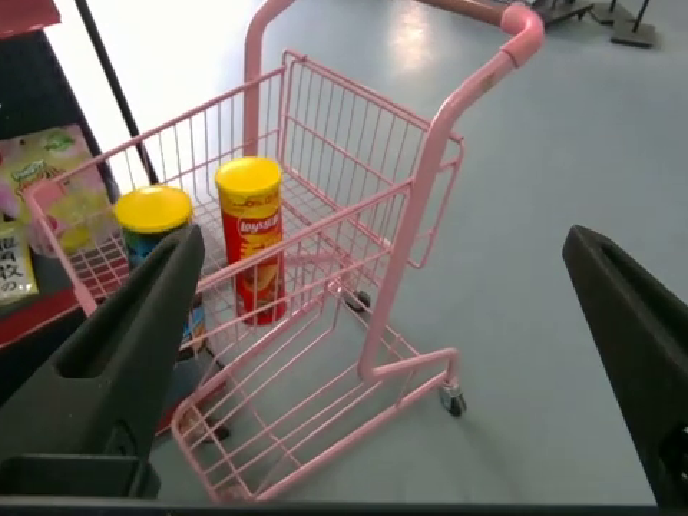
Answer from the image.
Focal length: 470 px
1. 0.3m — is point (x=16, y=324) closer than that to the camera? Answer yes or no.
no
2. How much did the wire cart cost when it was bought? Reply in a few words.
Can't tell from the photo.
3. How much extra depth does point (x=459, y=68) have over point (x=513, y=435)?
1.314m
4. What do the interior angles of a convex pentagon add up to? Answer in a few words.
540 degrees
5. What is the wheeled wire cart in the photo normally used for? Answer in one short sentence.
It is used to carry goods while shopping.
6. Measure how far the smooth grey floor at (x=634, y=129) and point (x=558, y=462) are from each other.
1.433m
7. distance from camera to the smooth grey floor at (x=634, y=129)?
1.850m
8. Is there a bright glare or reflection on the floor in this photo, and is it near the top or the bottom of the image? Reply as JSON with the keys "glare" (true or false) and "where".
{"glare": true, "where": "top"}
